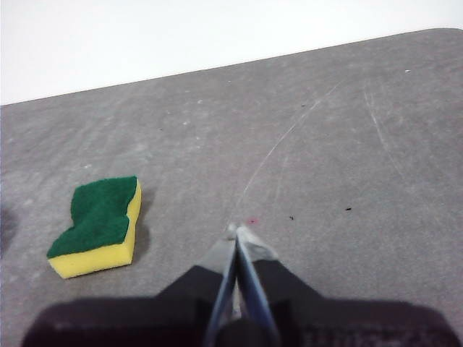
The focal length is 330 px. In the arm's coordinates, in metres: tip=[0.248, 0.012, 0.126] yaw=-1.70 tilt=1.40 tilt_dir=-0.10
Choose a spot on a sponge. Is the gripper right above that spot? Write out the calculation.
Sponge: pixel (100, 225)
Spot straight below the gripper: below the image
Gap right in the image: about -0.133 m
Gap up in the image: about 0.124 m
Image right, in the arm's axes = (cos(yaw), sin(yaw)) = (cos(-1.70), sin(-1.70)) = (-0.129, -0.992)
Image up, in the arm's axes = (-sin(yaw), cos(yaw)) = (0.992, -0.129)
Move = gap right * image right + gap up * image up = -0.133 * (-0.129, -0.992) + 0.124 * (0.992, -0.129) = (0.140, 0.116) m
Goal = tip + move = (0.248, 0.012) + (0.140, 0.116) = (0.388, 0.128) m
Length of the move = sqrt(0.140^2 + 0.116^2) = 0.182 m
Lined up (within 0.02 m)? 0.182 >= 0.02, so no
